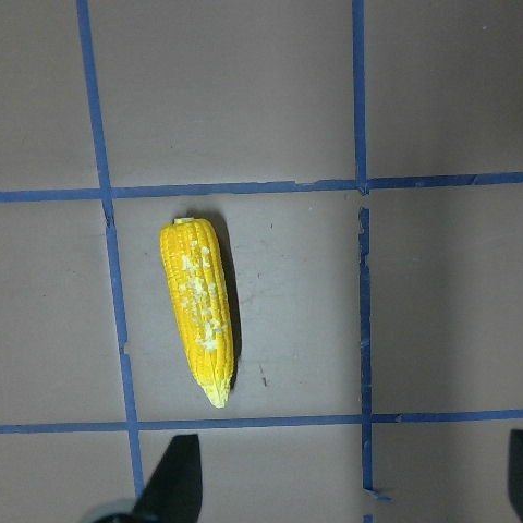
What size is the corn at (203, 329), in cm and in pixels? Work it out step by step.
True span ≈ 18.5 cm
Edge pixels: (183, 218), (218, 406)
Span in the image = √((218 - 183)² + (406 - 218)²) = 191 px
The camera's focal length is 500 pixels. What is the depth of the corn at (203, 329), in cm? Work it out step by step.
Distance = focal length · true span / span in the image = 500 · 18.5 / 191 = 48.4 cm
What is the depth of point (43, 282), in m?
0.489
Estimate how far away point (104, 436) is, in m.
0.524
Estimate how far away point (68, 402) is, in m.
0.516
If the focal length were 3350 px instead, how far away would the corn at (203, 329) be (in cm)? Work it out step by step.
Distance = focal length · true span / span in the image = 3350 · 18.5 / 191 = 324.5 cm
